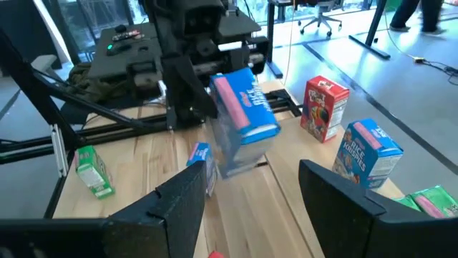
In this image, is the red box at pixel x=326, y=95 less than 20 centimetres from the tips of the fingers?
Options: Yes | No

No

Ignoring left-right and up-down, how far ahead of the fingers along the approach axis is the blue box at pixel x=369, y=154?
Options: 20 centimetres | 42 centimetres

20 centimetres

L/R offset to the blue box at pixel x=369, y=154 from the tips?
Options: 18 centimetres right | 18 centimetres left

18 centimetres right

